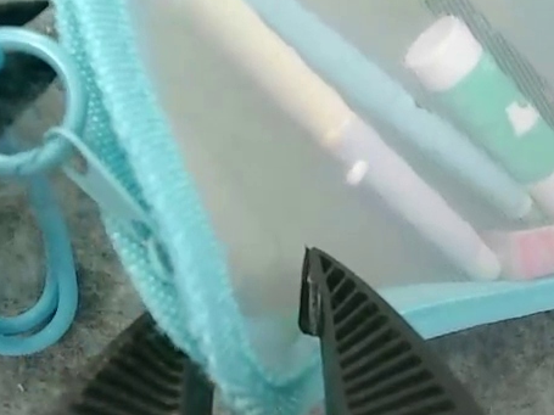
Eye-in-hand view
distance camera to the point at [43, 281]: 183 mm
depth gap the point at [241, 174] vs the zipper slider located at [163, 253]: 66 mm
est. distance the zipper slider located at [163, 253] to the point at [218, 352]: 19 mm
estimated depth of the green-and-white glue stick located at [497, 123]: 175 mm
the point at [423, 253] depth: 172 mm
